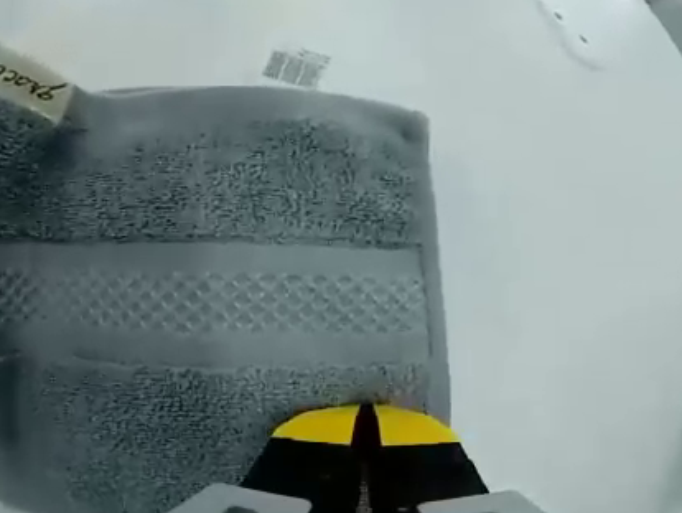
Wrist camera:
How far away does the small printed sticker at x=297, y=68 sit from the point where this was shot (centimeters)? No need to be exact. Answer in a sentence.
The distance between the lens and the small printed sticker at x=297, y=68 is 15 cm.
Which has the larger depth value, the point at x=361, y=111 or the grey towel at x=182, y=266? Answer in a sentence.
As for the point at x=361, y=111 and the grey towel at x=182, y=266, the farther away is the point at x=361, y=111.
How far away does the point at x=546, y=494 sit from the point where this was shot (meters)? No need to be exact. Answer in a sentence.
From where the picture was taken, the point at x=546, y=494 is about 0.13 m away.
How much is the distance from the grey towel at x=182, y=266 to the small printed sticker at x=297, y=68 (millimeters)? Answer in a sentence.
As the crow flies, the grey towel at x=182, y=266 to the small printed sticker at x=297, y=68 is 111 mm.
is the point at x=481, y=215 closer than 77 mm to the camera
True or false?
false
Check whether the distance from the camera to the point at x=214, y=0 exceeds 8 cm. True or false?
true
